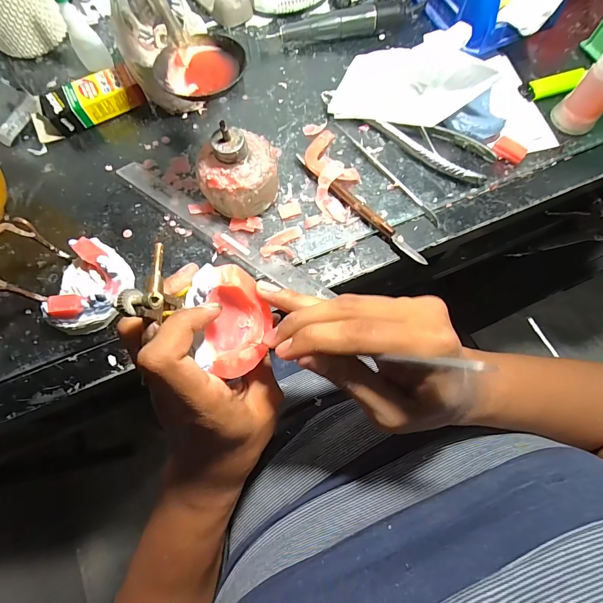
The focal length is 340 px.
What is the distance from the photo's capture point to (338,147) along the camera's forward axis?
36.5cm

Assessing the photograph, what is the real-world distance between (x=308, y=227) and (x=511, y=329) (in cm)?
95.4

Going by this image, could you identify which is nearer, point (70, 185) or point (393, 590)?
point (393, 590)

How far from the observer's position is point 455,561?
0.183 m

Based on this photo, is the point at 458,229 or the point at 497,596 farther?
the point at 458,229

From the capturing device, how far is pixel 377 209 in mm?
342

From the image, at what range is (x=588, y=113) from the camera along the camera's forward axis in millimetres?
342

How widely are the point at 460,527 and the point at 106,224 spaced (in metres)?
0.385

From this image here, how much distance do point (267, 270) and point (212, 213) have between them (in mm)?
86

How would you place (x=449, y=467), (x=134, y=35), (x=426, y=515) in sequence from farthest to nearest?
1. (x=134, y=35)
2. (x=449, y=467)
3. (x=426, y=515)

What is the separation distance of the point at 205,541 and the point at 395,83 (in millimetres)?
452

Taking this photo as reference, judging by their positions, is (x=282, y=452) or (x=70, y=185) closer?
(x=282, y=452)

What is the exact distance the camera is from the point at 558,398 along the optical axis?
272 mm

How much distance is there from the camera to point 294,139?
370 millimetres

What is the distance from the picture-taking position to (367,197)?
1.132 feet

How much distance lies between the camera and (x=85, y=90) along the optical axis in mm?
362

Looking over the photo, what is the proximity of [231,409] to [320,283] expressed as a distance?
15.1cm

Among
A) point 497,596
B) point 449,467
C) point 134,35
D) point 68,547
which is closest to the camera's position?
point 497,596

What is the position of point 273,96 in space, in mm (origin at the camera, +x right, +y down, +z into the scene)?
(-32, -236, 389)

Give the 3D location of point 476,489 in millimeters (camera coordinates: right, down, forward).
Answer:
(111, 119, 215)

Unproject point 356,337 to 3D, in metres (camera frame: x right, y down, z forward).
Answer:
(0.030, 0.019, 0.181)

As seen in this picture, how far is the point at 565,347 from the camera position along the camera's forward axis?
1032mm

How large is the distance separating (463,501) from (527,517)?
0.033 metres
